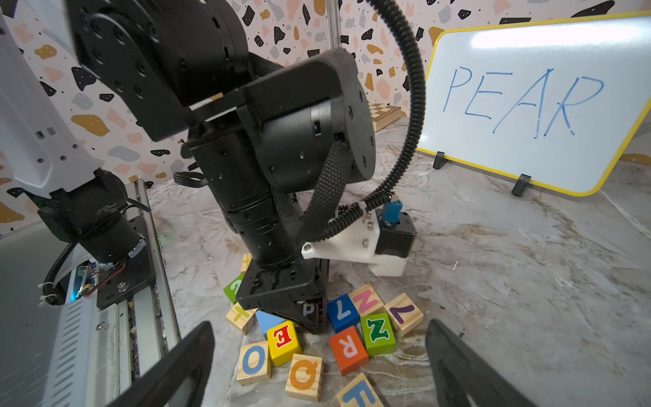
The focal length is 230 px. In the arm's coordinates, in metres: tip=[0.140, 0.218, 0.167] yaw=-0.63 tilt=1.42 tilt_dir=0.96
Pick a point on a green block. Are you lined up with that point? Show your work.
Green block: pixel (376, 325)
Going straight down, the gripper lands: below the image
Error right in the image ≈ 0.036 m
Error up in the image ≈ 0.073 m
Image right, in the arm's axes = (cos(yaw), sin(yaw)) = (cos(-0.63), sin(-0.63)) = (0.808, -0.589)
Image up, in the arm's axes = (-sin(yaw), cos(yaw)) = (0.589, 0.808)
Move = error right · image right + error up · image up = 0.036 · (0.808, -0.589) + 0.073 · (0.589, 0.808) = (0.072, 0.038) m
New position = tip + move = (0.140, 0.218) + (0.072, 0.038) = (0.212, 0.256) m
Distance to move = √(0.072² + 0.038²) = 0.081 m
Lined up (within 0.02 m)? 0.081 ≥ 0.02, so no
